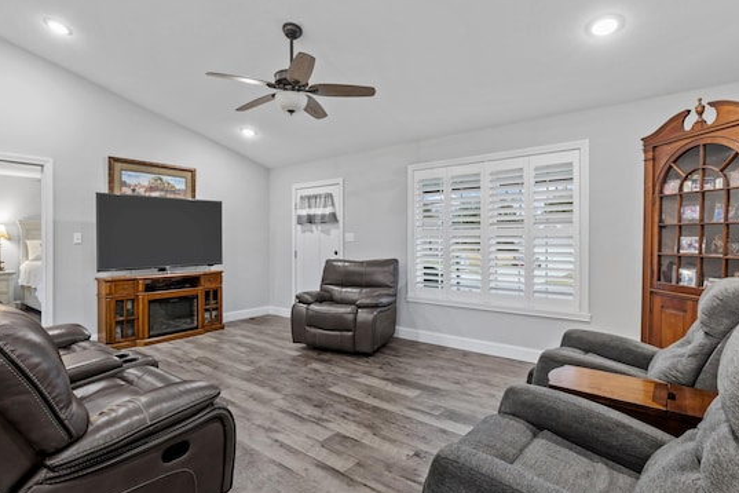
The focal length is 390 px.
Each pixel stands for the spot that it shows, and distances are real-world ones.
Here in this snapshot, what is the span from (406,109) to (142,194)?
3.53 meters

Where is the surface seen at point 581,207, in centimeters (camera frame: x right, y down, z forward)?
(201, -38, 386)

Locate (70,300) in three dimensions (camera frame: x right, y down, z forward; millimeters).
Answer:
(-3502, 636, 4405)

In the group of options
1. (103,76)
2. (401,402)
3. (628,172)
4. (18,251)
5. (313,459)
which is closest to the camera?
(313,459)

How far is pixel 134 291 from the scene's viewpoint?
4658mm

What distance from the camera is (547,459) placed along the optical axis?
1.48 meters

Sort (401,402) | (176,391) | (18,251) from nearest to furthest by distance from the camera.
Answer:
(176,391) → (401,402) → (18,251)

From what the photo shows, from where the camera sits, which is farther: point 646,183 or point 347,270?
point 347,270

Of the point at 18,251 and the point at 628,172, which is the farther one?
the point at 18,251

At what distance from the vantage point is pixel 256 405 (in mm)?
3005

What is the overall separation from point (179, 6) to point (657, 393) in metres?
3.99

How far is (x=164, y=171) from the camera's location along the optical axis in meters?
5.21

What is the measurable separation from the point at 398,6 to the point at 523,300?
3.04 metres

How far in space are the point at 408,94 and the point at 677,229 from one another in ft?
8.15

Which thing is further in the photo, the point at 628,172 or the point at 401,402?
the point at 628,172

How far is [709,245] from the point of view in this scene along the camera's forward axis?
289 cm

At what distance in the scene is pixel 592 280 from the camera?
3849mm

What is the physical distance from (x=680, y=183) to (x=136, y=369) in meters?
3.93

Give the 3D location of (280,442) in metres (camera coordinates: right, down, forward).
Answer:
(-0.57, 1.24, 2.47)

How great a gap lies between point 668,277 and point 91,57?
5746 mm

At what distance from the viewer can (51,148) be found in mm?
4232

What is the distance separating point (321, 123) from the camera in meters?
4.75

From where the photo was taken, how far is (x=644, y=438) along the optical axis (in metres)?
1.46
